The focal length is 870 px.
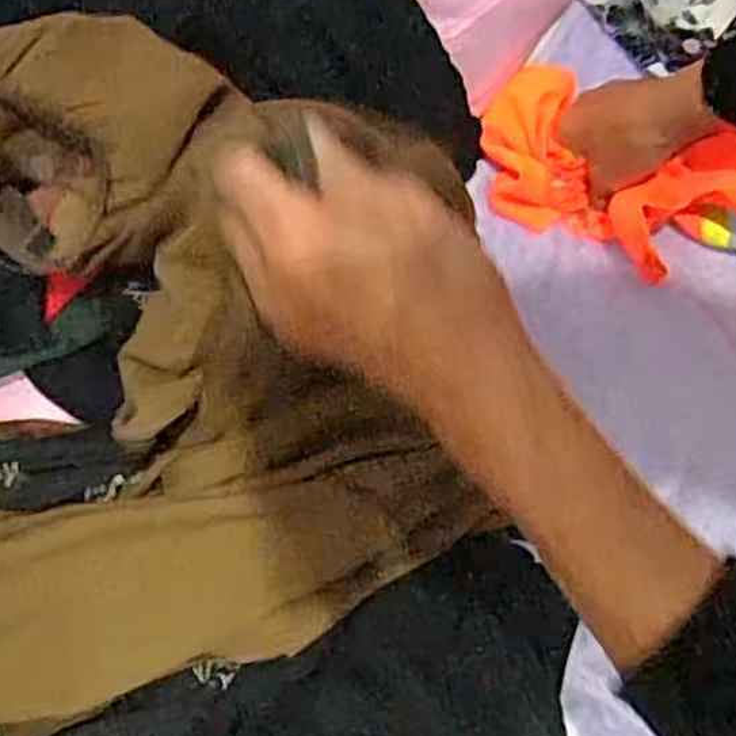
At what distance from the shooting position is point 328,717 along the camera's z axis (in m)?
0.47

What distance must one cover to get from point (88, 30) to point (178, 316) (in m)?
0.17

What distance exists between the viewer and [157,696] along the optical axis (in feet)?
1.58

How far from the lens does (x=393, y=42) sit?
0.55m

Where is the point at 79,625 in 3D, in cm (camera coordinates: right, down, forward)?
(-15.1, 13.2, 45.7)

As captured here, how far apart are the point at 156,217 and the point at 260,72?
0.17 meters

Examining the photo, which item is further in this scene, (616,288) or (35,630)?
(616,288)

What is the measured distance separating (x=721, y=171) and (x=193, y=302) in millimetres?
354

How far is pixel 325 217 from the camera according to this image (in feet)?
0.98

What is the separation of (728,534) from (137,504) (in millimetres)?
355

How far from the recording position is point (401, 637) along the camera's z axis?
490 mm

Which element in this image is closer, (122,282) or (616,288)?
(122,282)

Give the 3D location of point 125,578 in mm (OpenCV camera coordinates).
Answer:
(-127, 108, 458)

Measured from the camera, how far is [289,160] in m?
0.31

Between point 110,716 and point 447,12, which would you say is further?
point 447,12

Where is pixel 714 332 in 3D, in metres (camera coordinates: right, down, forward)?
(0.238, -0.026, 0.603)

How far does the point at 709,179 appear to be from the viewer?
1.833 feet

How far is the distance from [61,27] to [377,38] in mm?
199

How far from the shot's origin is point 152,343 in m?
0.44

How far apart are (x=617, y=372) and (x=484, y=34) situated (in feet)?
0.80

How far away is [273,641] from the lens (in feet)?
1.54
